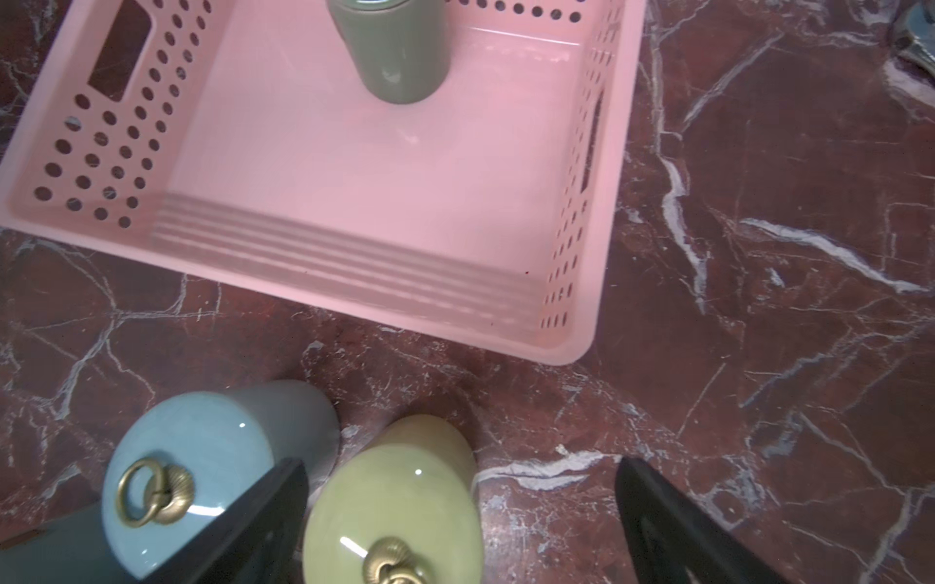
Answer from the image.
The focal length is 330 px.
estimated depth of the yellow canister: 14.2 cm
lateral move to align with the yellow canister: Left by 2.8 cm
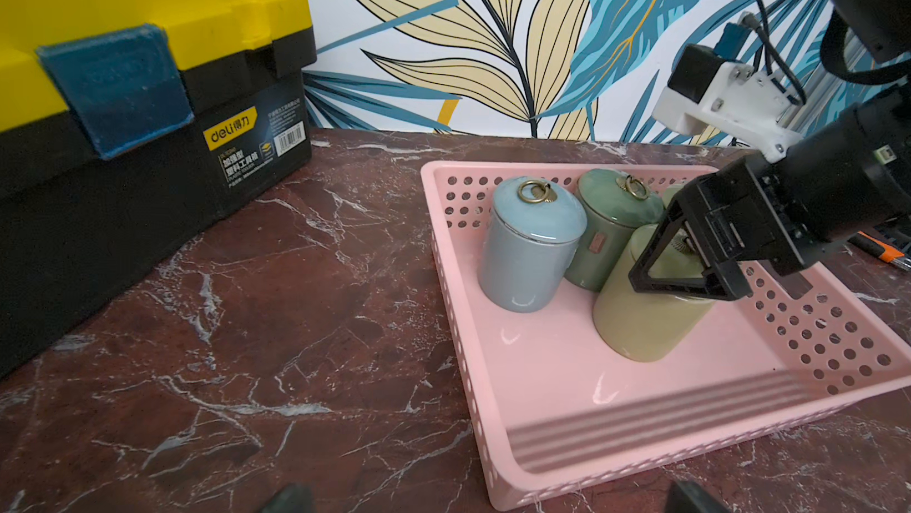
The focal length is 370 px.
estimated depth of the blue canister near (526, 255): 29.3 cm
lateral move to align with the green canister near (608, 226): Right by 10.5 cm
